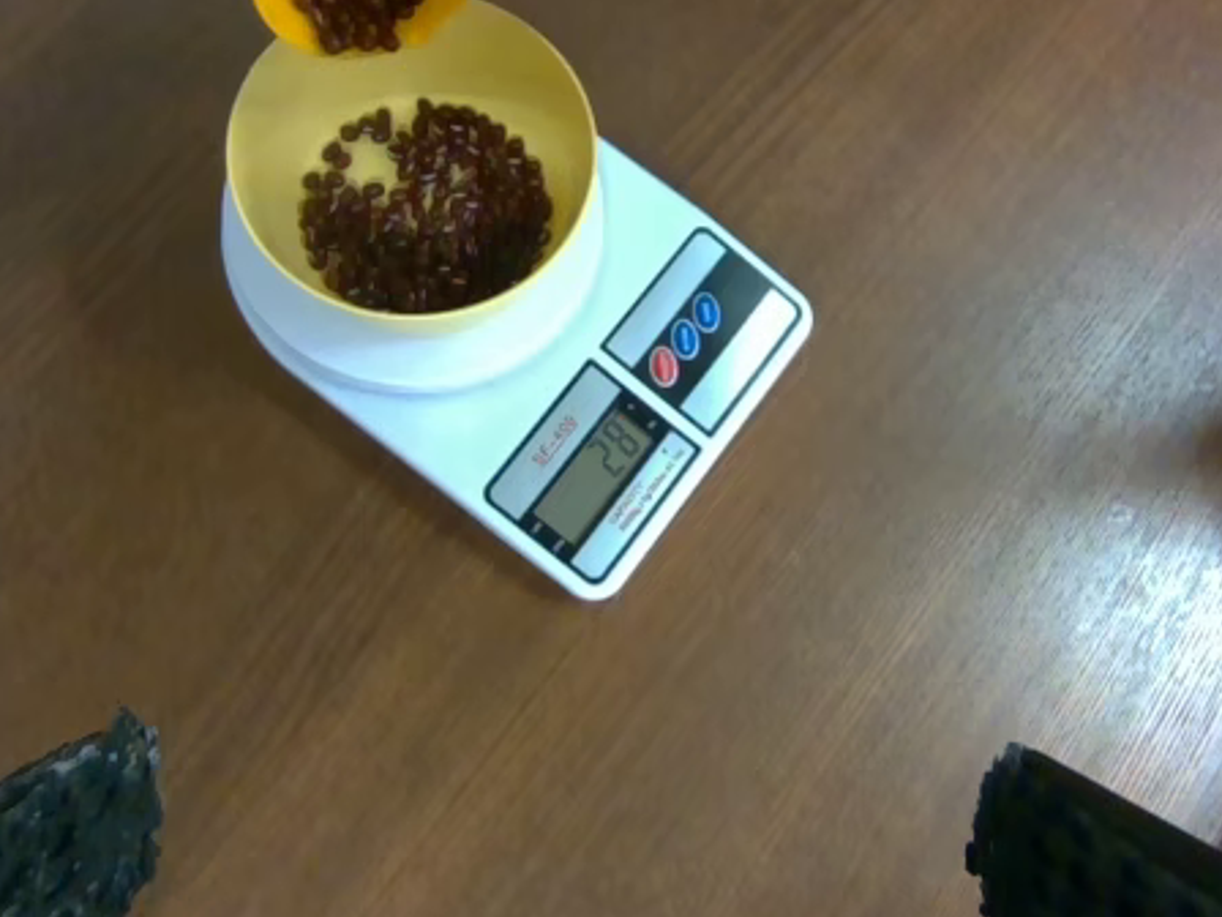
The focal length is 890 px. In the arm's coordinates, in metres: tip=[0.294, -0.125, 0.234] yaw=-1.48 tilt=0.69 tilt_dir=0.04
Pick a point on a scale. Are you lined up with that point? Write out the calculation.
Scale: at (565, 410)
Going straight down, the gripper lands at: (550, 718)
Offset right in the picture: about 0.003 m
Offset up in the picture: about 0.114 m
Picture right, in the arm's axes = (cos(yaw), sin(yaw)) = (cos(-1.48), sin(-1.48)) = (0.091, -0.996)
Picture up, in the arm's axes = (-sin(yaw), cos(yaw)) = (0.996, 0.091)
Move = offset right * picture right + offset up * picture up = 0.003 * (0.091, -0.996) + 0.114 * (0.996, 0.091) = (0.114, 0.007) m
Target = tip + move = (0.294, -0.125) + (0.114, 0.007) = (0.408, -0.118) m
Distance to move = sqrt(0.114^2 + 0.007^2) = 0.114 m
Lined up (within 0.02 m)? 0.114 >= 0.02, so no
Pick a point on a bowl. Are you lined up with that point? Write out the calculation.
Bowl: at (486, 66)
Going straight down, the gripper lands at: (550, 718)
Offset right in the picture: about -0.028 m
Offset up in the picture: about 0.231 m
Picture right, in the arm's axes = (cos(yaw), sin(yaw)) = (cos(-1.48), sin(-1.48)) = (0.091, -0.996)
Picture up, in the arm's axes = (-sin(yaw), cos(yaw)) = (0.996, 0.091)
Move = offset right * picture right + offset up * picture up = -0.028 * (0.091, -0.996) + 0.231 * (0.996, 0.091) = (0.228, 0.049) m
Target = tip + move = (0.294, -0.125) + (0.228, 0.049) = (0.522, -0.076) m
Distance to move = sqrt(0.228^2 + 0.049^2) = 0.233 m
Lined up (within 0.02 m)? 0.233 >= 0.02, so no
